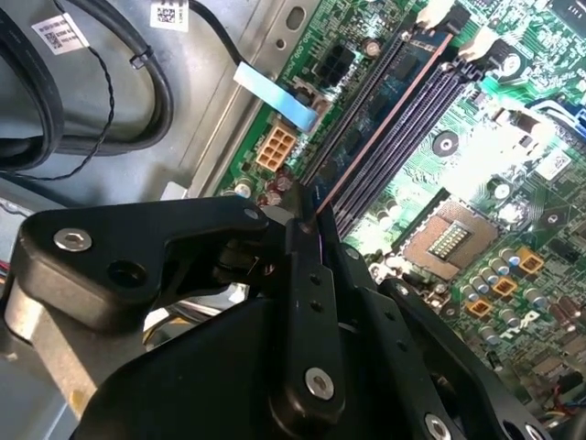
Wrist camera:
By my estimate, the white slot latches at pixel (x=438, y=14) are 12.6cm from the camera.
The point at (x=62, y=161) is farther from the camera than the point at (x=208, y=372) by 11.7cm.
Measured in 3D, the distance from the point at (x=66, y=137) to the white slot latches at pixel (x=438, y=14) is 16.0cm.
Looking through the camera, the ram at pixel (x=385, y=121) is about 15.1cm away.
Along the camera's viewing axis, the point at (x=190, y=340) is 6.8cm out.
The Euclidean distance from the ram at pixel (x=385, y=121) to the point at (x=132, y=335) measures 12.4cm.
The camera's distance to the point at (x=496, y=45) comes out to 13.1cm.
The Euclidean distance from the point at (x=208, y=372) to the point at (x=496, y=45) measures 14.4cm.
